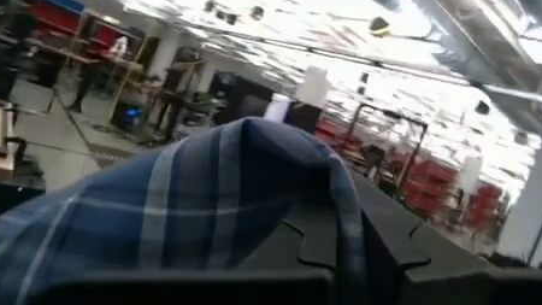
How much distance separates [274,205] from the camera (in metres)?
0.105

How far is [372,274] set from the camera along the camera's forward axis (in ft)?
0.227

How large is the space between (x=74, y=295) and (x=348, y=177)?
68mm

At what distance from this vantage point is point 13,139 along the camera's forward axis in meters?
2.000

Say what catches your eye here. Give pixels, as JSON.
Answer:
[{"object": "plaid cloth", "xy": [212, 199]}]

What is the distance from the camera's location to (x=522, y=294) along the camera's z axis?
1.33 inches

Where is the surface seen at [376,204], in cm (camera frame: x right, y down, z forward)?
(2.2, 1.1, 8.1)

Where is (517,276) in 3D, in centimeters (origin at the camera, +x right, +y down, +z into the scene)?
(2.2, 1.1, 3.4)

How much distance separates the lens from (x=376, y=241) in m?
0.068

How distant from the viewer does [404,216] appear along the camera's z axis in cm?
7.4

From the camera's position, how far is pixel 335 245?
0.066m

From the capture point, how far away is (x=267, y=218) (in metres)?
0.105

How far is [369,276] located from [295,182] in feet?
0.118
